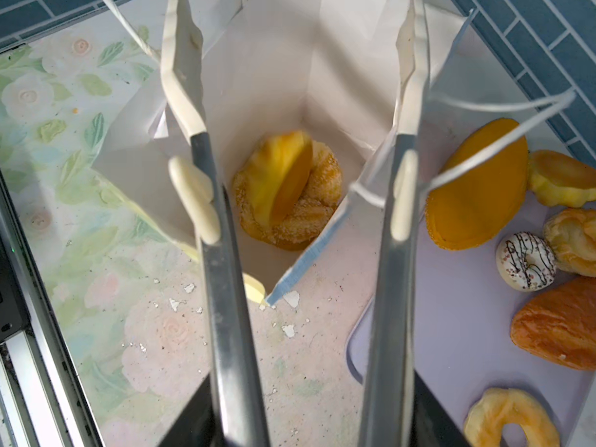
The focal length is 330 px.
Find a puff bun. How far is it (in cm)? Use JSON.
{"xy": [584, 241], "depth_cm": 40.6}
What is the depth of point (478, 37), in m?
0.54
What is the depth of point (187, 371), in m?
0.38
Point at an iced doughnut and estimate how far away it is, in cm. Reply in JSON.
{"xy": [526, 260], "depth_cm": 42.0}
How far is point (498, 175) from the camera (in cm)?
40.0
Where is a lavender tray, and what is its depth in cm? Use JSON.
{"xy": [437, 342], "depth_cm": 40.9}
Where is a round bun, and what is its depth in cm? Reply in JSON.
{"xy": [564, 177], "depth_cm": 41.5}
